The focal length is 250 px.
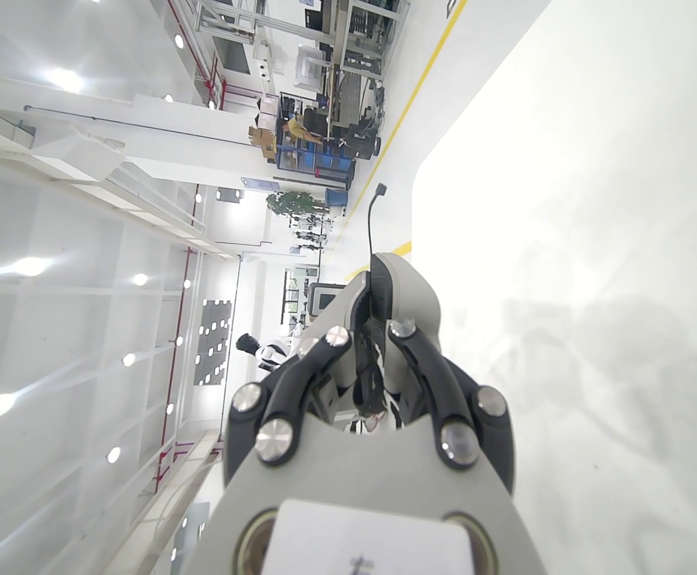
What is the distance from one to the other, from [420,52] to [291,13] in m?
2.71

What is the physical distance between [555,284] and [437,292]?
189mm

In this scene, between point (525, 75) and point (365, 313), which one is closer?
point (365, 313)

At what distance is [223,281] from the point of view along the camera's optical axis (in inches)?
262.81

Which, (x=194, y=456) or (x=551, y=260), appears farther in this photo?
(x=194, y=456)

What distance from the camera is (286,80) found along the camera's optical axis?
16.343ft

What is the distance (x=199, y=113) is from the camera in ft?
15.19

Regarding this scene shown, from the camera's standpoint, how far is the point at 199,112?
4.63 m

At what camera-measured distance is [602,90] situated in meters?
0.18

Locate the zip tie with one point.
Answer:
(370, 229)

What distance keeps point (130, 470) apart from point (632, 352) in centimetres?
768.3

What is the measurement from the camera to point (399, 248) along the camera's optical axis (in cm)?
246.3

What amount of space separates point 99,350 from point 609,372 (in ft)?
20.58

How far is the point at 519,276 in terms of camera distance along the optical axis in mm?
237

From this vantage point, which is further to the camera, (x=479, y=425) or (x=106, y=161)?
(x=106, y=161)

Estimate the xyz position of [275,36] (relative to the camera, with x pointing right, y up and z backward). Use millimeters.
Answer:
(-1585, 3904, -4083)

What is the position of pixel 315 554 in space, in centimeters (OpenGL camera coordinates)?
(-1.0, -5.1, -4.3)

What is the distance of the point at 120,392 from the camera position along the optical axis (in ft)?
14.55
